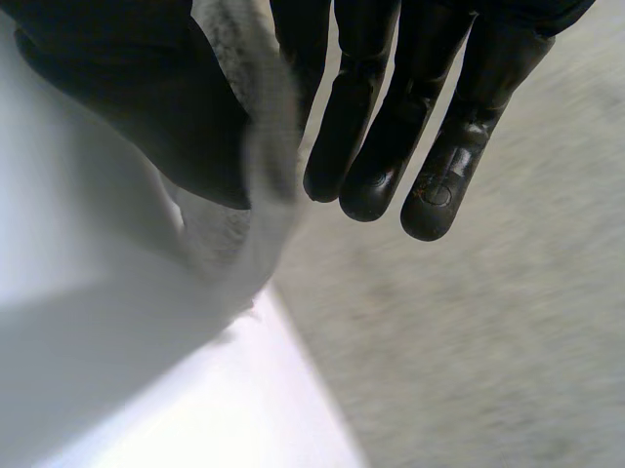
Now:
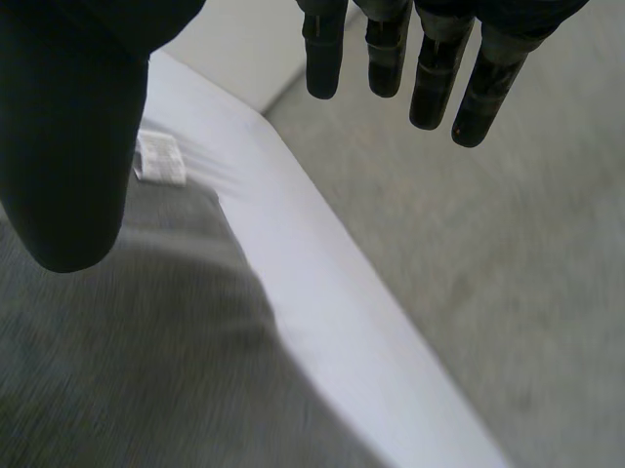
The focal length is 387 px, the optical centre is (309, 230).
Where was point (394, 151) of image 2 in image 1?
out of view
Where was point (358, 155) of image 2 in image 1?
out of view
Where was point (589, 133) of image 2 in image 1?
out of view
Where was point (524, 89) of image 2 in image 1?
out of view
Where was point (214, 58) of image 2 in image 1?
out of view
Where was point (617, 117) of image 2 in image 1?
out of view
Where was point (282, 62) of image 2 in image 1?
out of view
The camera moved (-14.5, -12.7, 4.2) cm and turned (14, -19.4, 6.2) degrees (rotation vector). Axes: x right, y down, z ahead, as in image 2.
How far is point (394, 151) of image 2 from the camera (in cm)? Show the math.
In image 1: out of view, so can't triangulate
Estimated depth ~ 73.4 cm
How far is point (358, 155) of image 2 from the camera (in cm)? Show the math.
In image 1: out of view, so can't triangulate
Estimated depth ~ 77.5 cm
